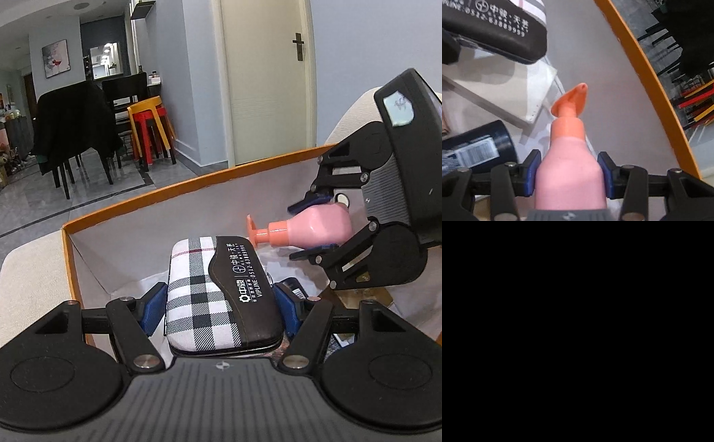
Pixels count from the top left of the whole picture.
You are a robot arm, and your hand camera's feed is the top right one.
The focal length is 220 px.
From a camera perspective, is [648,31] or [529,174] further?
[648,31]

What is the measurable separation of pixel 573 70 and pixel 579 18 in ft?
0.165

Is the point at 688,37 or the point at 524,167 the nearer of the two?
the point at 524,167

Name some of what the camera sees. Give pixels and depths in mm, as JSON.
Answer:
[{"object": "pink pump bottle", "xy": [571, 170], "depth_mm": 105}, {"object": "plaid case", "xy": [472, 8], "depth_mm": 102}, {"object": "flat white box", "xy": [504, 95], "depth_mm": 184}, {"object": "dark blue can", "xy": [443, 159], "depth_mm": 143}]

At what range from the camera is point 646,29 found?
2.272 metres

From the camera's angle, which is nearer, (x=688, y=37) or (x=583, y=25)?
(x=583, y=25)

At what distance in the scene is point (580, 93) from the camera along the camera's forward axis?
160 mm

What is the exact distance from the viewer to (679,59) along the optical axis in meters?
1.679

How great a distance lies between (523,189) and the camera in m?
0.095

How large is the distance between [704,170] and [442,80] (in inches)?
67.18

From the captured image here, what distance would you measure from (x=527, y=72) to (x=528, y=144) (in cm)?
6.7

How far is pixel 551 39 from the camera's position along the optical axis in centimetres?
20.9

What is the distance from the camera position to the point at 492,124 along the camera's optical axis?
0.569 ft

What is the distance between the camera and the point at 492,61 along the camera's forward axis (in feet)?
0.610

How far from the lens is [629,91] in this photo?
156 mm

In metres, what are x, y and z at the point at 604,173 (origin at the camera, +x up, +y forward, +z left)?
(-0.033, 0.109, -0.014)

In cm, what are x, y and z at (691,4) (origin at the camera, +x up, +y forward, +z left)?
(86.9, 147.6, -94.2)
